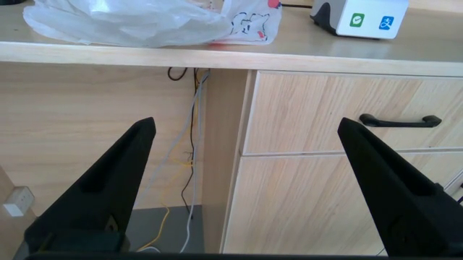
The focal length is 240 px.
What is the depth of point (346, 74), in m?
0.29
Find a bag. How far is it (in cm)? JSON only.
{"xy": [134, 22], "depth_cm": 18.1}
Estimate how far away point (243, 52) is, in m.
0.25
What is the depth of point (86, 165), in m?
0.91
